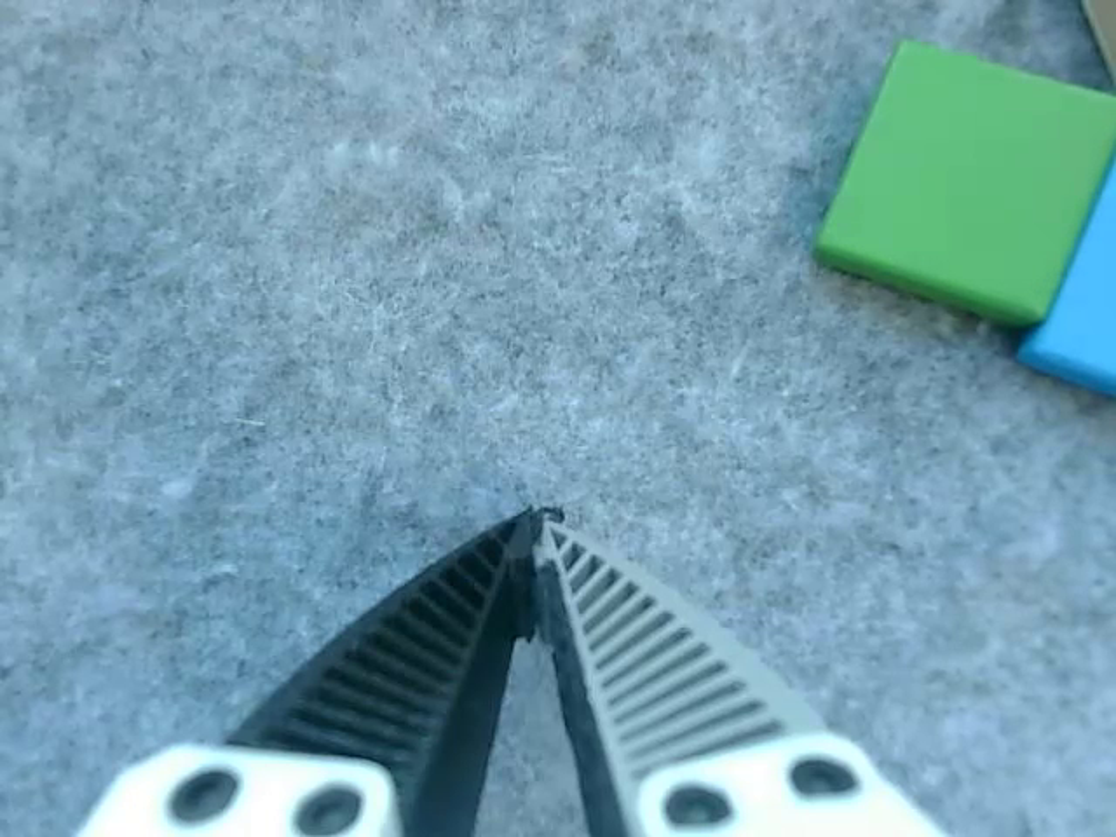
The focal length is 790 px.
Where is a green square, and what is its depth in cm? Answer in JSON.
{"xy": [979, 164], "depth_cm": 11.9}
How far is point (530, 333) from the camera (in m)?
0.136
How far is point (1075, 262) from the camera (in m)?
0.116
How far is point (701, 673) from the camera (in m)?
0.087
